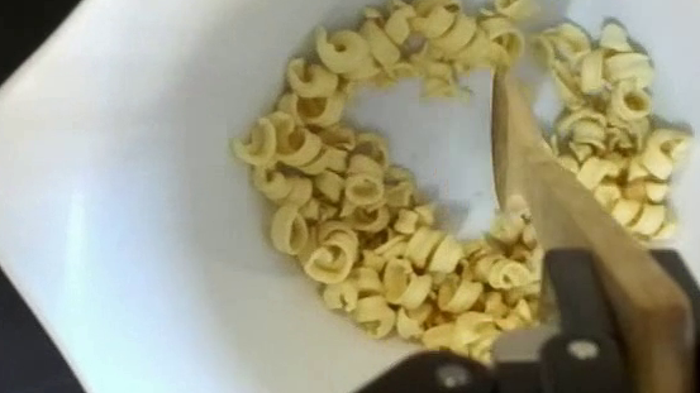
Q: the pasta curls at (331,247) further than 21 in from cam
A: No.
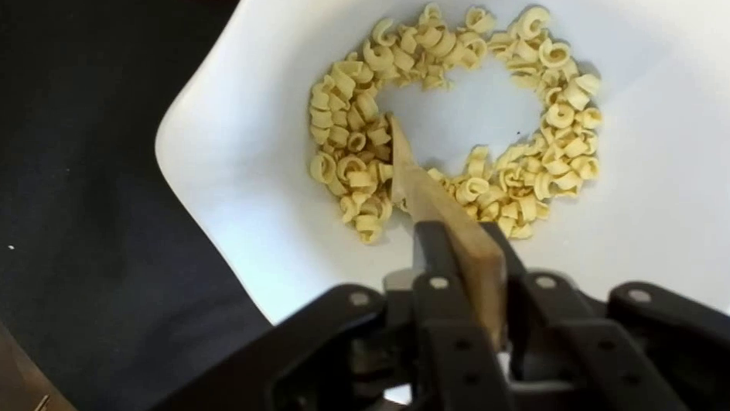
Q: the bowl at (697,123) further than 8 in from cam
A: Yes.
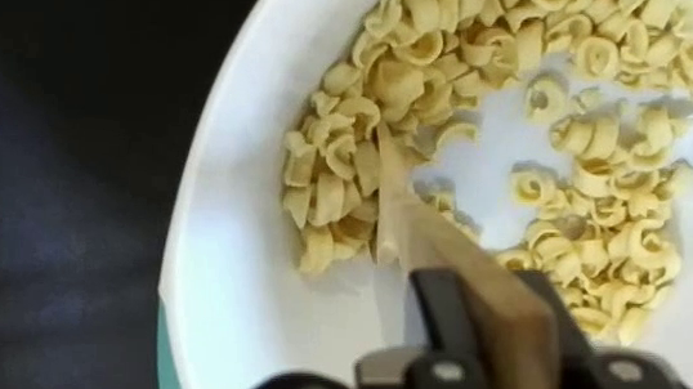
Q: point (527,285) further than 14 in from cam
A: No.
